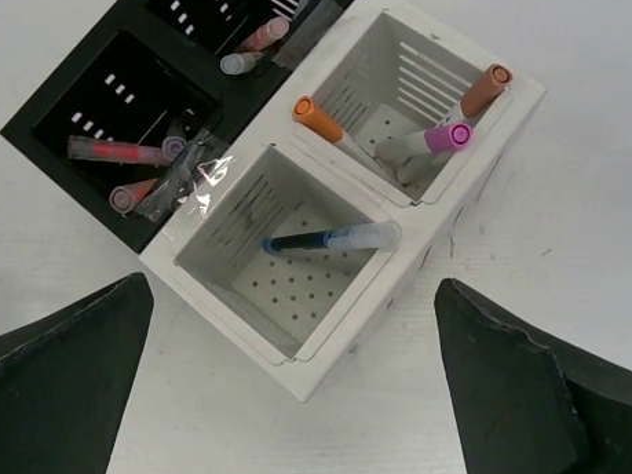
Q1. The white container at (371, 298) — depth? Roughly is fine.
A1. About 25 cm.

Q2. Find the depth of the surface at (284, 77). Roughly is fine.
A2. About 27 cm.

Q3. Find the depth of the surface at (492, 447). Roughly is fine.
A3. About 11 cm.

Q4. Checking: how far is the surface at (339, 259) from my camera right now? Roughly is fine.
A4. About 36 cm.

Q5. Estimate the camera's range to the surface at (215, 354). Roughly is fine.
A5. About 38 cm.

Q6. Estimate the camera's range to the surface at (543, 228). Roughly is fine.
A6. About 37 cm.

